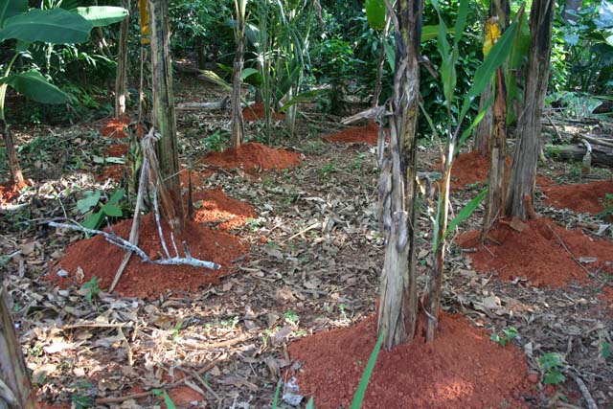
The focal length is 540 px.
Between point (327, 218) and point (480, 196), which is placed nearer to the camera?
point (480, 196)

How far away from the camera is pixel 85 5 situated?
312 inches

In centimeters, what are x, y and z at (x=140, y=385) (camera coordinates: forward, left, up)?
(277, 86, -94)

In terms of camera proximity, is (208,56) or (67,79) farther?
(208,56)

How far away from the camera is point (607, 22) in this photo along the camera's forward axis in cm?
770

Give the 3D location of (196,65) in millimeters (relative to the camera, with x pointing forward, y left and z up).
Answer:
(12219, 2501, 3167)

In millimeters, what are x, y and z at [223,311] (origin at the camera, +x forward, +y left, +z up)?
(3477, 538, -696)

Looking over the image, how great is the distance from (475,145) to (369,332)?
4.08 metres

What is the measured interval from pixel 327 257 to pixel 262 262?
504 millimetres

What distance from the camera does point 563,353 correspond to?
288cm

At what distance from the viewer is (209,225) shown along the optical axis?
14.9 ft

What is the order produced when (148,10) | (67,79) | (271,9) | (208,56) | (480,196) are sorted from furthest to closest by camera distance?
(208,56) > (67,79) > (271,9) > (148,10) > (480,196)

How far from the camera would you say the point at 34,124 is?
780cm

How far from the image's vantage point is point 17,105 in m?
8.52

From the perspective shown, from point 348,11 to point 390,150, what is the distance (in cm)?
866

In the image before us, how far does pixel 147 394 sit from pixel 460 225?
9.91 ft

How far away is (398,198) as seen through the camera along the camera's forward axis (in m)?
2.37

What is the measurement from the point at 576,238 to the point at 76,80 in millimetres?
7966

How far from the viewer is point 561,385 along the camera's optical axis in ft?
8.70

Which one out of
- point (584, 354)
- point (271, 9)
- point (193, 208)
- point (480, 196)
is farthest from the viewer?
point (271, 9)

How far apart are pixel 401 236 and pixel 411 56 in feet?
2.55

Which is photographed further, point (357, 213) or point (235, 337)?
point (357, 213)

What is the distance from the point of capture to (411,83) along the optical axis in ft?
7.47
